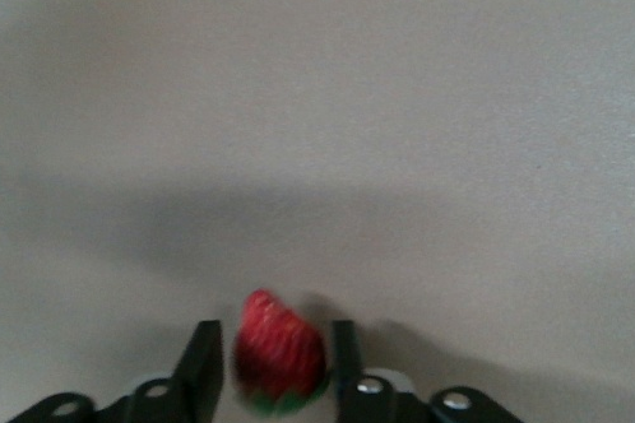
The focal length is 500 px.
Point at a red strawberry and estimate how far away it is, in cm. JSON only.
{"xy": [281, 362], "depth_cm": 13.8}
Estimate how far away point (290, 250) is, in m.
0.18
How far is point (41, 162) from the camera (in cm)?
22.2
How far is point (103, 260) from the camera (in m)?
0.21
